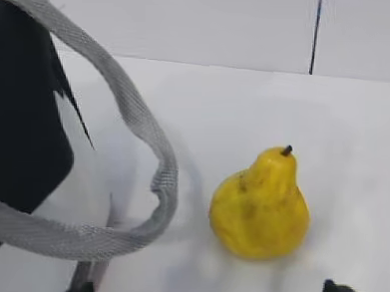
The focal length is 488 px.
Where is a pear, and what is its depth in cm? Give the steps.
Position in the image: (261, 206)
Endpoints: (210, 219), (303, 196)
Apparent size = √((303 - 210)² + (219 - 196)²) = 96 px
Actual size ≈ 7.0 cm
Distance from the camera = focal length · actual size / apparent size = 488 · 7.0 / 96 = 35.6 cm
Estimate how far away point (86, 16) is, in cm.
58.1
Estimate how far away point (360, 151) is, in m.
0.456
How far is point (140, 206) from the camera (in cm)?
42.5
